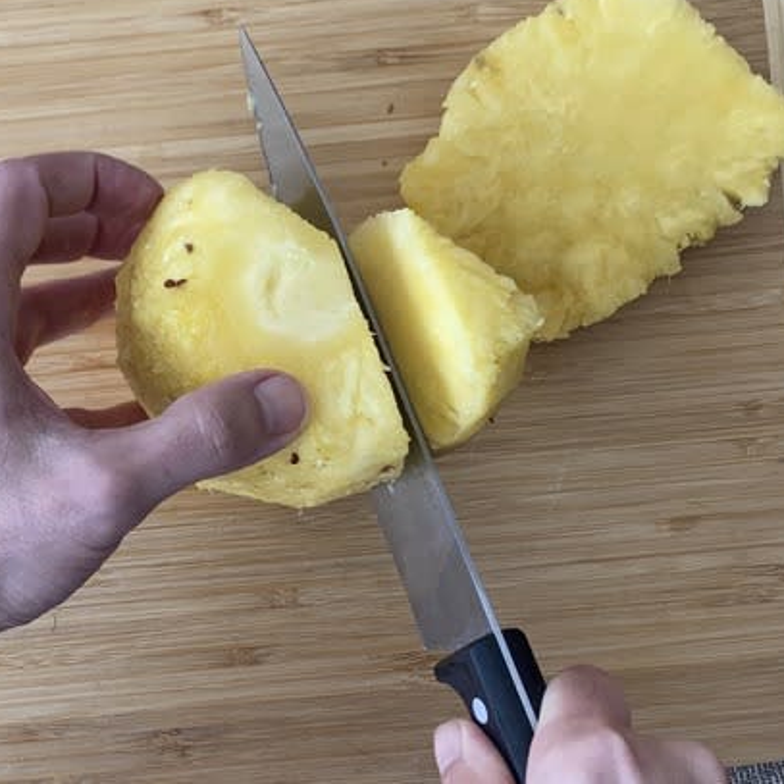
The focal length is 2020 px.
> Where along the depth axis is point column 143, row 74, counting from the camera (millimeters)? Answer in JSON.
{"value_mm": 671}
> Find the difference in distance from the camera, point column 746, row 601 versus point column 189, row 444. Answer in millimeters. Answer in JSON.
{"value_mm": 132}
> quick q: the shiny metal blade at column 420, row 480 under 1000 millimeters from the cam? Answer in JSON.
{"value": true}
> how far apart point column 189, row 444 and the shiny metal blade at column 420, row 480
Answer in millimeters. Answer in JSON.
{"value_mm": 97}
